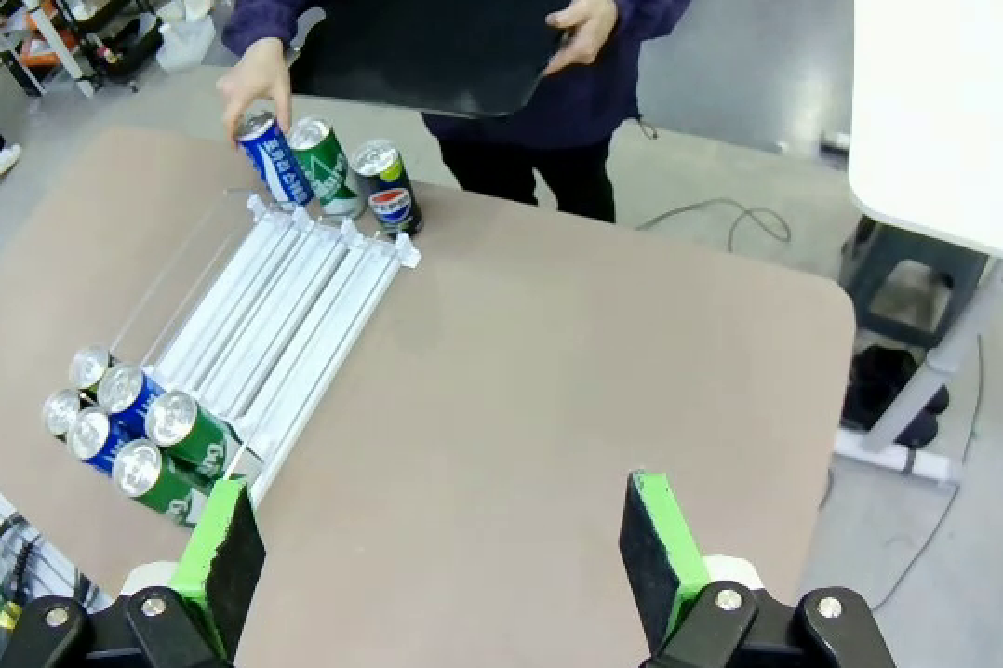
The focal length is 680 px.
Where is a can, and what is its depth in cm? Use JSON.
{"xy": [376, 162], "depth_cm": 69.2}
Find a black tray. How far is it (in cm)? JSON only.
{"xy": [443, 38], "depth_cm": 76.1}
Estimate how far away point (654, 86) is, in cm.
211.2
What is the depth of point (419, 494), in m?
0.60
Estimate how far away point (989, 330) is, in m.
1.38
